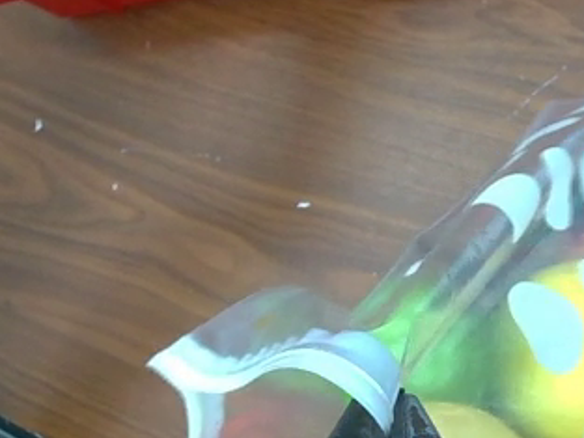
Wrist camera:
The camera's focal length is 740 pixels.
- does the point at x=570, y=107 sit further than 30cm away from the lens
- Yes.
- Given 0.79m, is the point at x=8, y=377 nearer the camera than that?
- Yes.
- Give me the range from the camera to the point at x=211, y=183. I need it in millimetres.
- 523mm.
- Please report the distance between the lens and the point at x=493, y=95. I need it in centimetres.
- 44.3cm.
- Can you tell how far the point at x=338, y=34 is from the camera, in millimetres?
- 496mm.
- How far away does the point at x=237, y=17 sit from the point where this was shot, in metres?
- 0.533m.
